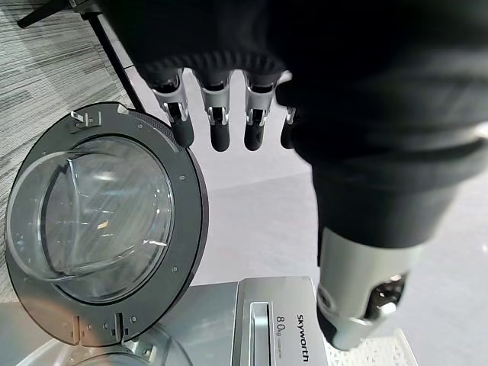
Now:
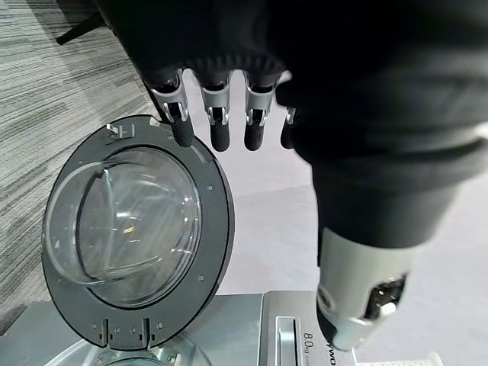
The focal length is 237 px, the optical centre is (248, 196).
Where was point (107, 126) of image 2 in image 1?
[71, 114]
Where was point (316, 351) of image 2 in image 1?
[287, 332]
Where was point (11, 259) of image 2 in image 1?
out of view
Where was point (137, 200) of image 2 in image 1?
[107, 192]
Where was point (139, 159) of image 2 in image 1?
[108, 149]
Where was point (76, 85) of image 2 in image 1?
[40, 71]
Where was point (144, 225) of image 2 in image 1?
[116, 218]
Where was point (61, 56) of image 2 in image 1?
[22, 41]
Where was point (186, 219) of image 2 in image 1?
[158, 211]
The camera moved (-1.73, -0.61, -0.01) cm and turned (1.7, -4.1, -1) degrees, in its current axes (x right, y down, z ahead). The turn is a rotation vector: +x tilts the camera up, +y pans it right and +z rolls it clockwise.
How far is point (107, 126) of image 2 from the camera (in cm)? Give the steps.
Same point in image 1: (71, 114)
Lens distortion: small
Corrected for the turn = (71, 114) rotated by (-1.7, 4.1, 1) degrees = (99, 123)
Shift in x = 99 − 107 = -8 px, too small to triangulate
Depth by eye ≈ 50.4 cm
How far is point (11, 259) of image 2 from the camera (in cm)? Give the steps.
Same point in image 1: out of view, so can't triangulate
Depth by eye ≈ 61.2 cm
